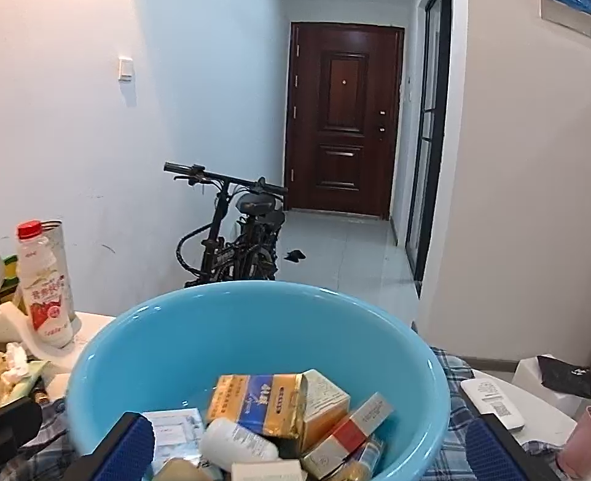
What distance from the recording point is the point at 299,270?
271.9 cm

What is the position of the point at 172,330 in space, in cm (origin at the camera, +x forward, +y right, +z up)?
(37.1, -12.9, -9.0)

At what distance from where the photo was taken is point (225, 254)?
5.241 feet

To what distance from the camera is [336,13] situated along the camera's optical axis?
11.406 ft

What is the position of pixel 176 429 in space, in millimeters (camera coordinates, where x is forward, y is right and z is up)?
(295, -110, -164)

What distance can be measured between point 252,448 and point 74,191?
1133mm

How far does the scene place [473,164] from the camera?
1.347m

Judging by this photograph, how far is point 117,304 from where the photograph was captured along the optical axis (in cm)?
137.1

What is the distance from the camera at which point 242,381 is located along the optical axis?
32.5 cm

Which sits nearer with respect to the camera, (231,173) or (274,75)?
(231,173)

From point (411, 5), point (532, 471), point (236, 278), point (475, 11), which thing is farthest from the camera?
point (411, 5)

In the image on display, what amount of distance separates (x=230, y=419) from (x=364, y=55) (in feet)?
13.177

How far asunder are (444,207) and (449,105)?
46.9 cm

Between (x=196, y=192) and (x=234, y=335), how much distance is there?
1.747 m

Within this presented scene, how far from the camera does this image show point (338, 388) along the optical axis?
0.343 metres

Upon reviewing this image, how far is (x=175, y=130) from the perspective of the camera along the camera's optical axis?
1721 mm

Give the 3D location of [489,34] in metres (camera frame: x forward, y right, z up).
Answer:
(1.176, 0.727, 0.844)

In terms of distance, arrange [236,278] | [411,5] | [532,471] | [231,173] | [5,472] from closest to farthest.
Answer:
1. [532,471]
2. [5,472]
3. [236,278]
4. [231,173]
5. [411,5]

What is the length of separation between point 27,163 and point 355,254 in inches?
101.47

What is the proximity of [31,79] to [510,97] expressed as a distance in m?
1.621

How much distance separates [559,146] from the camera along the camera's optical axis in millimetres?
1234

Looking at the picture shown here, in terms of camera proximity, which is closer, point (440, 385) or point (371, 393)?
point (440, 385)

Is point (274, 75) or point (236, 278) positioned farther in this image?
point (274, 75)
